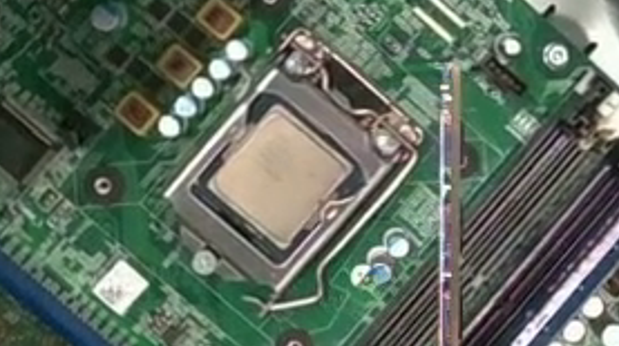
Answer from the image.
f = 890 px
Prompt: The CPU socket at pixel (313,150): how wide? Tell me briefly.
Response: In reality, the CPU socket at pixel (313,150) is 6.6 centimeters wide.

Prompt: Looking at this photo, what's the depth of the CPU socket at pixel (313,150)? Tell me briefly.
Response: The camera is separated from the CPU socket at pixel (313,150) by 26.0 centimeters.

